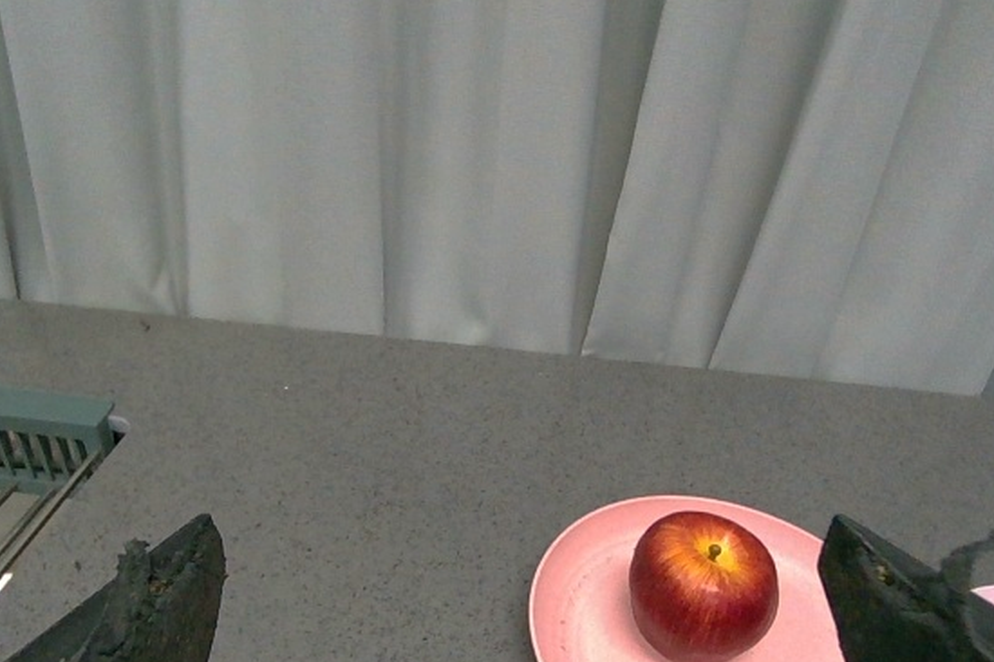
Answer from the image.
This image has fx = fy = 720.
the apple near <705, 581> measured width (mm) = 82
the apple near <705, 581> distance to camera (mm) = 375
